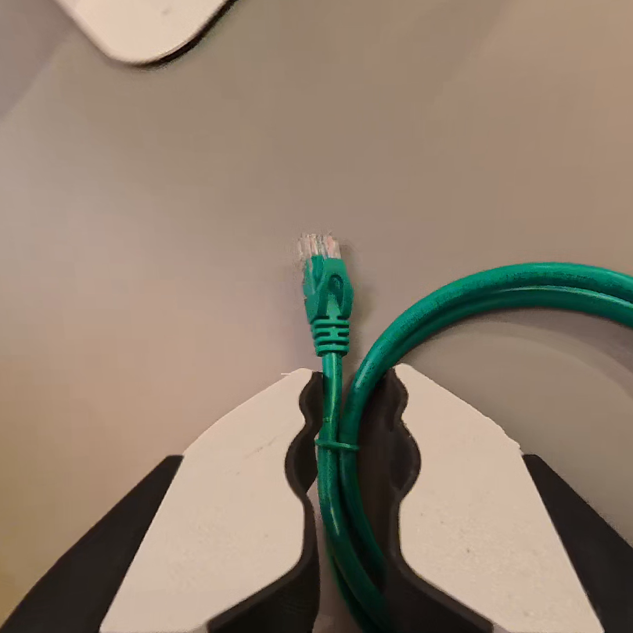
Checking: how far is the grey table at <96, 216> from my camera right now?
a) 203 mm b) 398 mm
a
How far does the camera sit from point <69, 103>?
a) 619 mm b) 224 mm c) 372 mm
b
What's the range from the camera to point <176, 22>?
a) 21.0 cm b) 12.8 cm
a
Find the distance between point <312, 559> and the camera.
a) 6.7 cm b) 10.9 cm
a
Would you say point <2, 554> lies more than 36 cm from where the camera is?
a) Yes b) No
b
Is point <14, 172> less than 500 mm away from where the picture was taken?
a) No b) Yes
b
